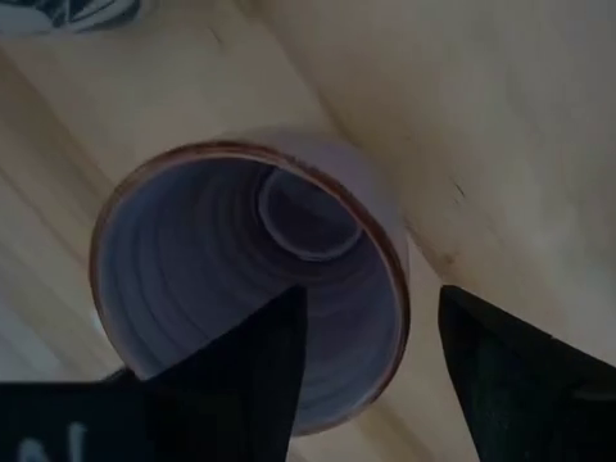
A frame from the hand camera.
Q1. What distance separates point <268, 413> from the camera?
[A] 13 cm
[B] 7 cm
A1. B

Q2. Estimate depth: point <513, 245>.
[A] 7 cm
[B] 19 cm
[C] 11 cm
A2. B

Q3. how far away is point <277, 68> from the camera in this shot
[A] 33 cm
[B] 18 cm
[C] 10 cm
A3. B

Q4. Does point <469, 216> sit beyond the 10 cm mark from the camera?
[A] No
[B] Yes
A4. B

